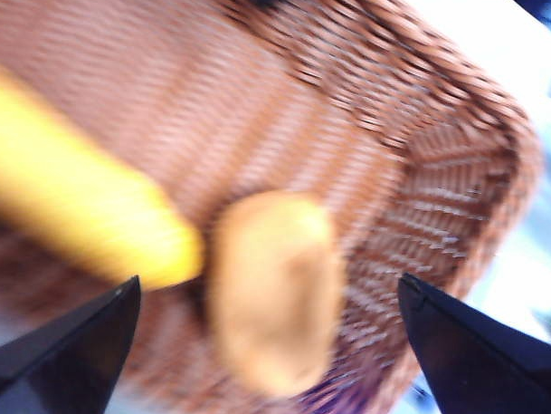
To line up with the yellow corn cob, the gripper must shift left.
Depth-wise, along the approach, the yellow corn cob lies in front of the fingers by 6.2cm.
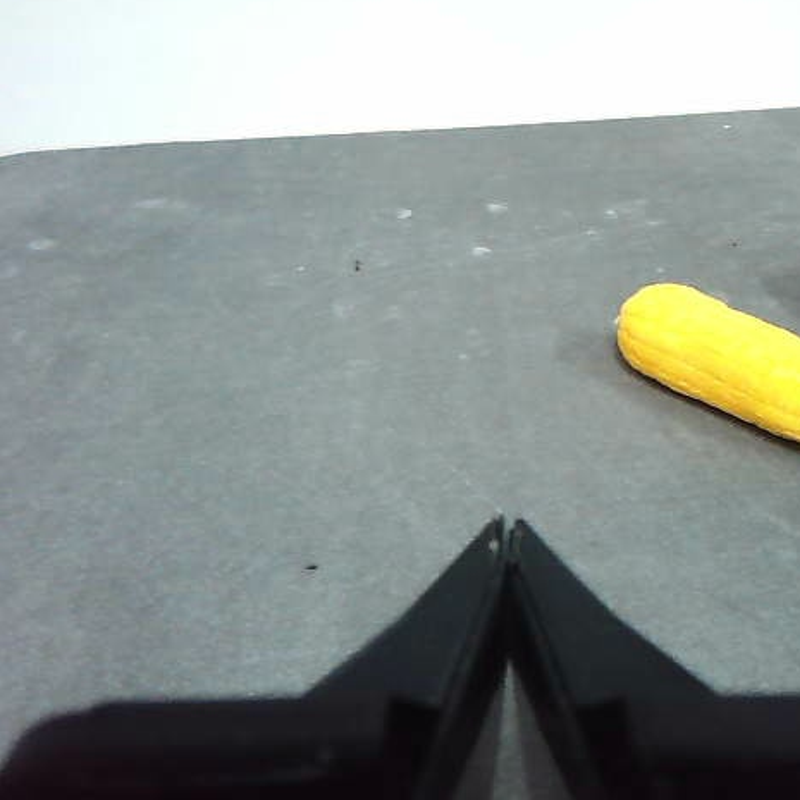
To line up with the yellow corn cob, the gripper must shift right.
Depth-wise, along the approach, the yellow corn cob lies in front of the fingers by 20.0cm.
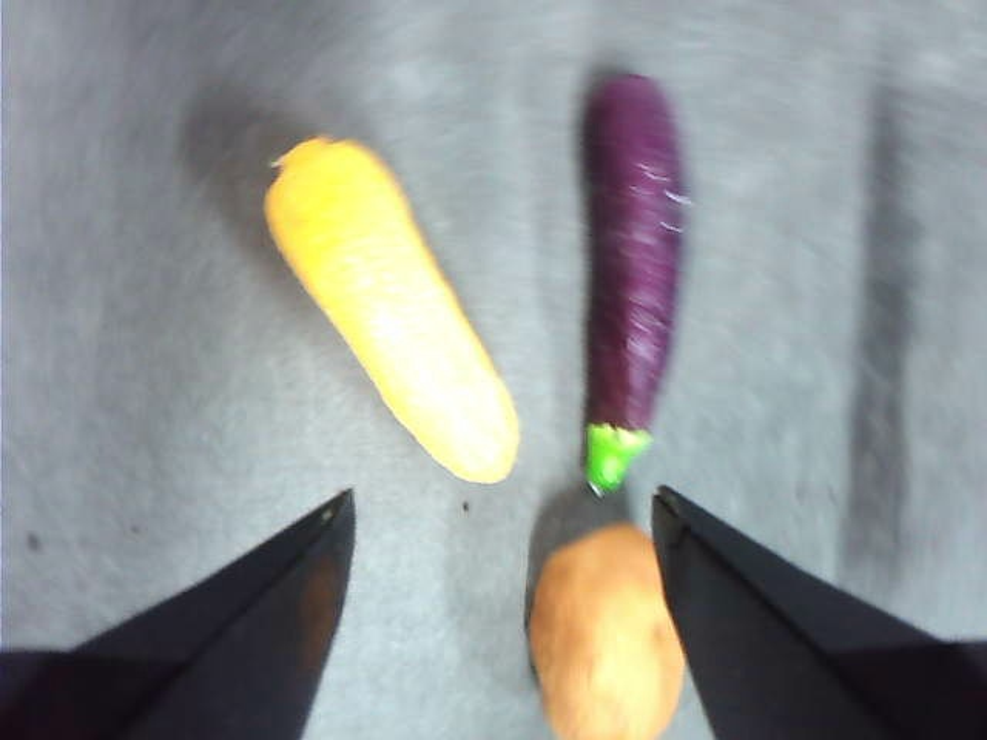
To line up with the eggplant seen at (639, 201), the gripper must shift right.
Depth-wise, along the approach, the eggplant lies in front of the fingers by 17.3cm.
